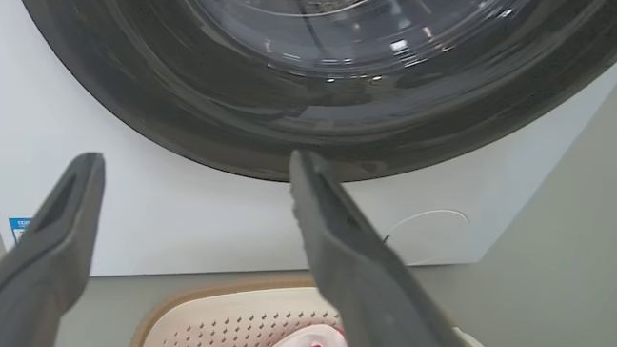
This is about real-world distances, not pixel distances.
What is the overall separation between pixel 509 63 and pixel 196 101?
9.78 inches

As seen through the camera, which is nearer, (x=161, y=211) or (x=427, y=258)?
(x=161, y=211)

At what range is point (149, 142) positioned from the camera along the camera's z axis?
39.6 cm

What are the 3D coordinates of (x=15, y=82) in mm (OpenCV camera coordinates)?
(-224, -67, 315)

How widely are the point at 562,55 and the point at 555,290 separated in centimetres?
42.5

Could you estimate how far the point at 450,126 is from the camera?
1.403ft

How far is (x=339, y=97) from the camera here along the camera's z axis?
38.8cm

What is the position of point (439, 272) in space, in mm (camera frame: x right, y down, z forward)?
(167, 127, 695)

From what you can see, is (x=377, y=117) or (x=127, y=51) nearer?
(x=127, y=51)

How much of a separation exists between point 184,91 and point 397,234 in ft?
1.169

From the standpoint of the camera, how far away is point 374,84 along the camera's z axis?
390mm

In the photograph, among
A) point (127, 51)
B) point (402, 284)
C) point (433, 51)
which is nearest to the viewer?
point (402, 284)

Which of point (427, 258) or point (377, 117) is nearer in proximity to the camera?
point (377, 117)

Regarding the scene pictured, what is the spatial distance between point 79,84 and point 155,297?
306mm

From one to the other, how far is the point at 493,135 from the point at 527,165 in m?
0.145

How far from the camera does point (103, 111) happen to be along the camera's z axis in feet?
1.170

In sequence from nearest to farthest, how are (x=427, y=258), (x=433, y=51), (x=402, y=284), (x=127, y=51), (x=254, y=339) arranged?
(x=402, y=284) → (x=127, y=51) → (x=433, y=51) → (x=254, y=339) → (x=427, y=258)

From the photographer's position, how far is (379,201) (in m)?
0.548

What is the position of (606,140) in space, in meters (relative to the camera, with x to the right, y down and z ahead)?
(0.548, -0.068, 0.995)

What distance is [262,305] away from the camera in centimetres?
47.1

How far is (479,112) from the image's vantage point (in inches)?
16.64

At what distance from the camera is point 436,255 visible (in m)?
0.672

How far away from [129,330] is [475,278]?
45.3 cm
